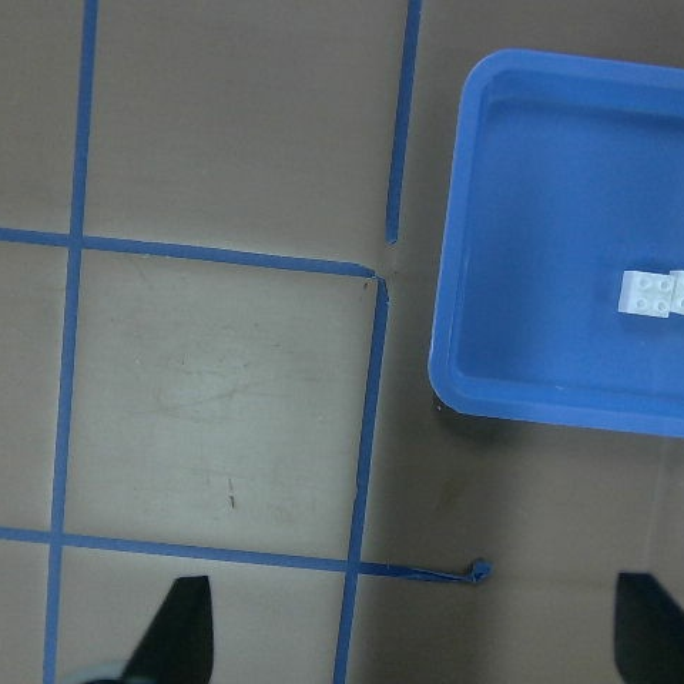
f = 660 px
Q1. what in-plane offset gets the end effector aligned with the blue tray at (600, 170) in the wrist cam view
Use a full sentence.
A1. You point straight at the blue tray after moving 6.6 inches right and 6.1 inches up.

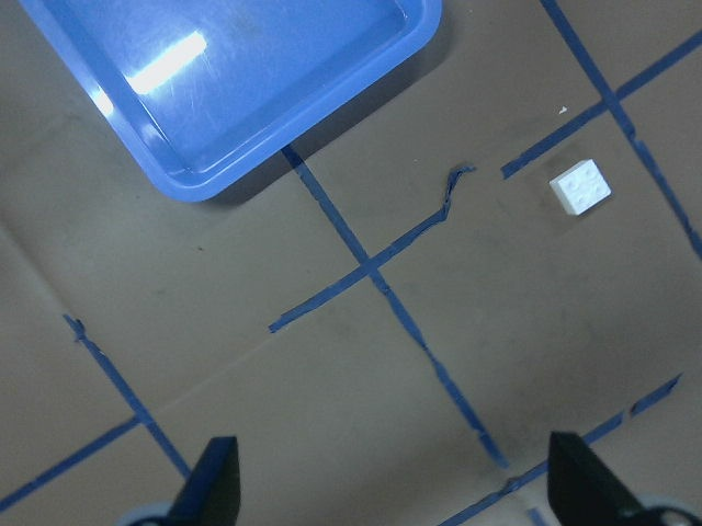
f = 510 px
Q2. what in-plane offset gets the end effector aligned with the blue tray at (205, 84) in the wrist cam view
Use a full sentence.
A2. You point straight at the blue tray after moving 5.2 inches left and 7.1 inches up.

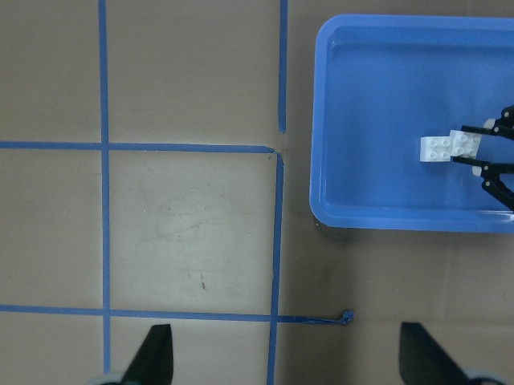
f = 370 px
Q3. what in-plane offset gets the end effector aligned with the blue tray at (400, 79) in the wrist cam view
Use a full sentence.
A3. You point straight at the blue tray after moving 6.9 inches right and 6.8 inches up.

